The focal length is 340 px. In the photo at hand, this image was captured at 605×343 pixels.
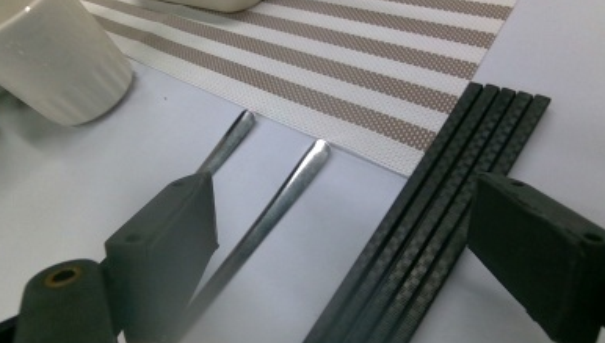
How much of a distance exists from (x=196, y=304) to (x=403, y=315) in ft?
0.258

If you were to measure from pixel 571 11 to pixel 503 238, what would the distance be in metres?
0.152

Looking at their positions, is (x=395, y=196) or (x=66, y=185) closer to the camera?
(x=395, y=196)

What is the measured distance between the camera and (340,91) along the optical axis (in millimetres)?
174

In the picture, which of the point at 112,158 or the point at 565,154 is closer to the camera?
the point at 565,154

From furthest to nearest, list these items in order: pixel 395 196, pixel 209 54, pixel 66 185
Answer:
pixel 209 54 → pixel 66 185 → pixel 395 196

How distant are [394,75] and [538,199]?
0.367ft

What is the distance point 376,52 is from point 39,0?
17.0cm

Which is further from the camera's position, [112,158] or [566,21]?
[112,158]

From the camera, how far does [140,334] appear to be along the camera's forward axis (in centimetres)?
5.9

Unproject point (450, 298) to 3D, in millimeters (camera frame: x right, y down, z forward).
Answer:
(49, 42, 111)

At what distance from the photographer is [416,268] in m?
0.116

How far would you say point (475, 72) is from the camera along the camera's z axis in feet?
0.517

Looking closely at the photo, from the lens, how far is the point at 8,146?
0.750ft

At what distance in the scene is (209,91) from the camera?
0.664 feet

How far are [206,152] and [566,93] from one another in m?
0.167

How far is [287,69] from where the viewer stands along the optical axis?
19.4 centimetres

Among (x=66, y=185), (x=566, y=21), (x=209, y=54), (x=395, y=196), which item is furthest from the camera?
(x=209, y=54)

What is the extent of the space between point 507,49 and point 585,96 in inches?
1.61

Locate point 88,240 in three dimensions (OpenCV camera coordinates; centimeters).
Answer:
(-10.4, 3.3, 16.7)

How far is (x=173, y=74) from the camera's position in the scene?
0.221m

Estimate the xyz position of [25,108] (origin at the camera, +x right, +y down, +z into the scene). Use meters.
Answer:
(-0.199, -0.045, 0.248)

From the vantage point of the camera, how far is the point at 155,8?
277 millimetres
